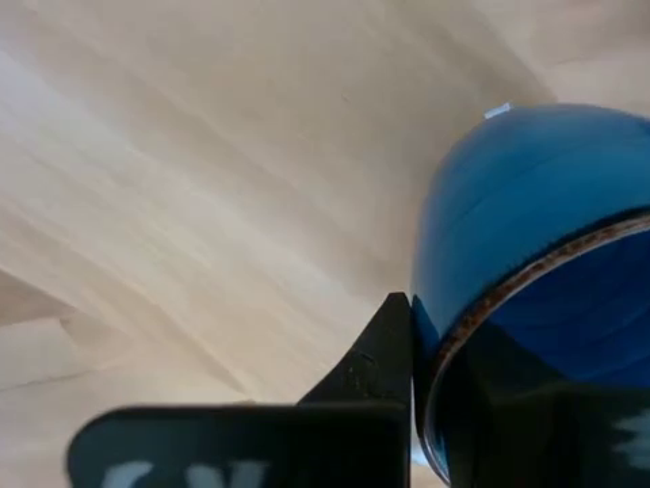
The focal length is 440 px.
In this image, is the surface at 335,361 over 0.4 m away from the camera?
no
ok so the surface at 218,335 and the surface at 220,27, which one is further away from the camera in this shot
the surface at 218,335
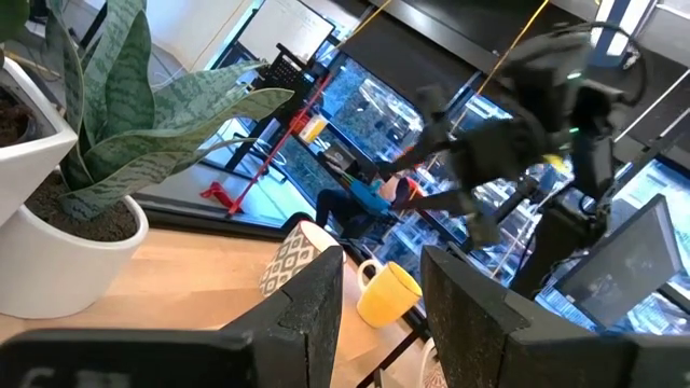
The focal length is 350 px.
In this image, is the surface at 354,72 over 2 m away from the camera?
yes
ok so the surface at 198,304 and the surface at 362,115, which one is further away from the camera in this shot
the surface at 362,115
